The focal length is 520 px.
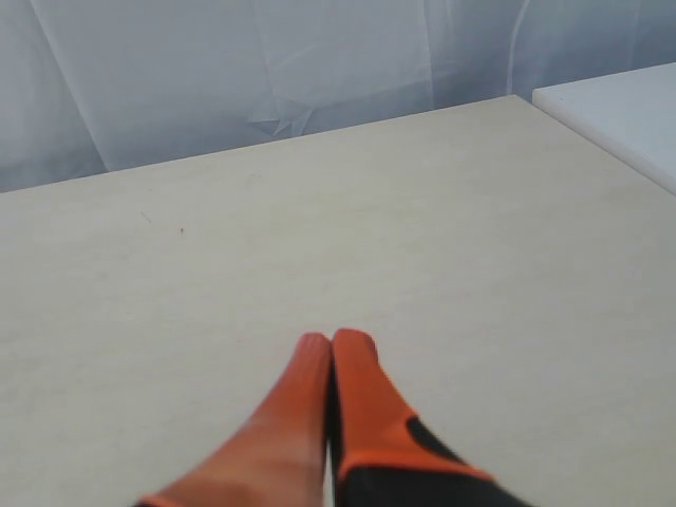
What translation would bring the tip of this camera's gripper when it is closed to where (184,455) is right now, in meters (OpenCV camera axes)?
(-0.088, 0.099, 0.186)

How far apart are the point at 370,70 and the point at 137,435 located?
20.28 inches

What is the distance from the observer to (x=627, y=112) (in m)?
0.573

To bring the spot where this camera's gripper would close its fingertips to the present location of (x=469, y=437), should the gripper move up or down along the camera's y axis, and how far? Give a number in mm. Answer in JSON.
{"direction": "down", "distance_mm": 83}

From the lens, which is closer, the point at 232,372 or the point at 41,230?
the point at 232,372

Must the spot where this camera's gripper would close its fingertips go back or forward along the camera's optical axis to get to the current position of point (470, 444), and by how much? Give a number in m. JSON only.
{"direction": "forward", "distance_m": 0.168}

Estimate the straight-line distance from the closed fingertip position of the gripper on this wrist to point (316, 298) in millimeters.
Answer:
286

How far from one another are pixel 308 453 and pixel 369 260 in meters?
0.366

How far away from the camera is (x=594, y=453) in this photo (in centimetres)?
27.5

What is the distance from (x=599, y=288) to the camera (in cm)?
37.3

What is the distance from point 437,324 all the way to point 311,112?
412 mm

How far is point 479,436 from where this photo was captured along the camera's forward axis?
0.958 feet

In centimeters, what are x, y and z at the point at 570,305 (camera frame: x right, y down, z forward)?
(16.3, 5.1, 36.4)

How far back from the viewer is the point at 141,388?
1.161ft

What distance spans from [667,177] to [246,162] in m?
0.433

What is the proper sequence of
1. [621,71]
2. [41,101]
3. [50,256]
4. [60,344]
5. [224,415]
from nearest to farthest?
[224,415] → [60,344] → [50,256] → [41,101] → [621,71]

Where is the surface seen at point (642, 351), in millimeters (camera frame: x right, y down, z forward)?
(189, 74, 325)

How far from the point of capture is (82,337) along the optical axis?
1.323 ft

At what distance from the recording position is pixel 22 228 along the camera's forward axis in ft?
1.831

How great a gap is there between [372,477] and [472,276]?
1.154 feet

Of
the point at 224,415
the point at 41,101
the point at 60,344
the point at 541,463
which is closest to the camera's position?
the point at 541,463

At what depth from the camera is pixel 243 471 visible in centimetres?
6.6

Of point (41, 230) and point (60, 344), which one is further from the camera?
point (41, 230)

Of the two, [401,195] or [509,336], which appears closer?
[509,336]

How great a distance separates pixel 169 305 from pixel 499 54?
1.745ft

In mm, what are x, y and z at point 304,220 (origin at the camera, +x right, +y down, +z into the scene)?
(-31, -11, 500)

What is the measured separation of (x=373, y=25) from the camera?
648 mm
